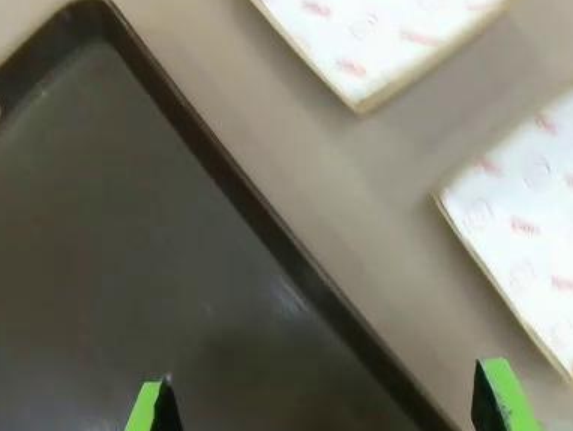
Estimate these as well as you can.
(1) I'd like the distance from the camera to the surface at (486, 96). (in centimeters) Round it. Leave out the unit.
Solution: 29
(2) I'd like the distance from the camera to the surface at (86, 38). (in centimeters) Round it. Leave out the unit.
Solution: 32
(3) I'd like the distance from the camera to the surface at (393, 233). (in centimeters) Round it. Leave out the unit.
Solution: 30
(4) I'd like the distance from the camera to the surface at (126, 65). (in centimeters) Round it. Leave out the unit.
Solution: 31
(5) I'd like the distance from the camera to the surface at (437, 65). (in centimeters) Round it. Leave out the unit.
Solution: 30
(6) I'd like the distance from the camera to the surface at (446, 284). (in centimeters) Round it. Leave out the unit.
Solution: 29
